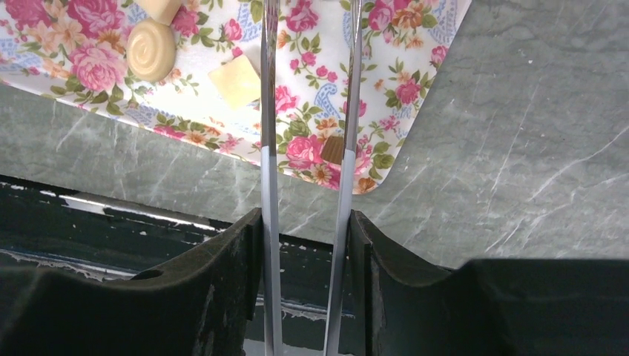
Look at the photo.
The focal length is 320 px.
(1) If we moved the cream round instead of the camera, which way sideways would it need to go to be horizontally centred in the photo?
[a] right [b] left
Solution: [a] right
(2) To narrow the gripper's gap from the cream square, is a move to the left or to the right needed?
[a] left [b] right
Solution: [a] left
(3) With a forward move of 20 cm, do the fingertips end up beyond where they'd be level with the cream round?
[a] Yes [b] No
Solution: [a] Yes
